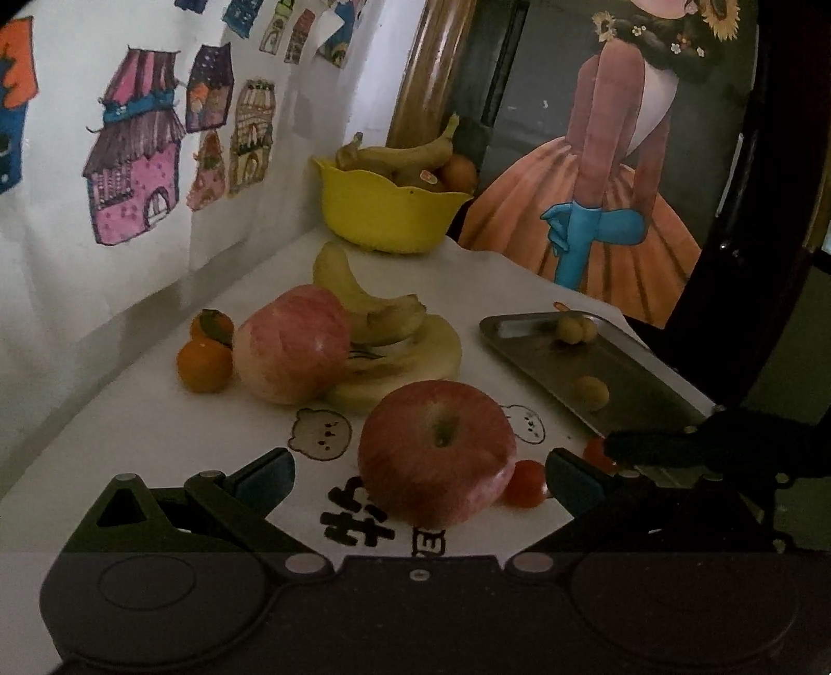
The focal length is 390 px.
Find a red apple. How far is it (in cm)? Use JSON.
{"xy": [439, 449], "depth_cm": 14.9}
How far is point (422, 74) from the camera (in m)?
0.481
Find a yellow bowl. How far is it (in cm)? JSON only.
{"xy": [385, 213], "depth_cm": 42.6}
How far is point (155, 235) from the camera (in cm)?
19.0
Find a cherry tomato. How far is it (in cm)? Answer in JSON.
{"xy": [525, 483], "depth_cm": 18.6}
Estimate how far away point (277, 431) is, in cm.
19.5
